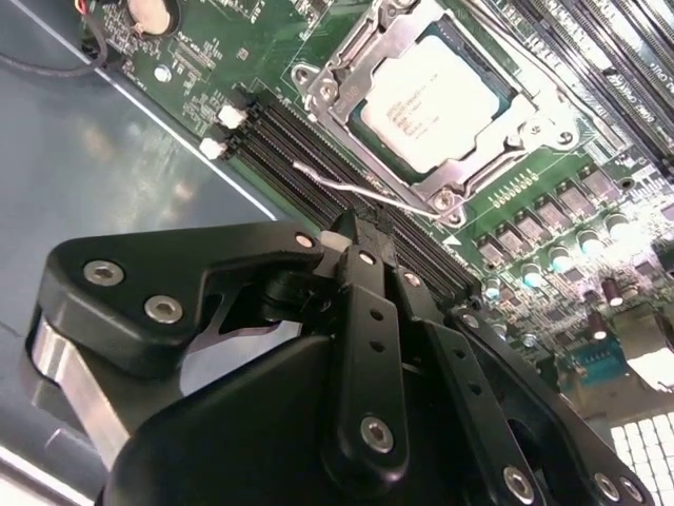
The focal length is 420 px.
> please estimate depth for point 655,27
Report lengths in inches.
5.3
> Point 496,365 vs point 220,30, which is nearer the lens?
point 496,365
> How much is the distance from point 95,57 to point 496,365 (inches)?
8.4
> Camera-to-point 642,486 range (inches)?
3.2
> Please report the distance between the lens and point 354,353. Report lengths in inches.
3.0
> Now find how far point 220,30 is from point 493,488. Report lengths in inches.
7.4
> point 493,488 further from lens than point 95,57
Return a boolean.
false
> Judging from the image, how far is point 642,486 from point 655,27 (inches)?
5.4
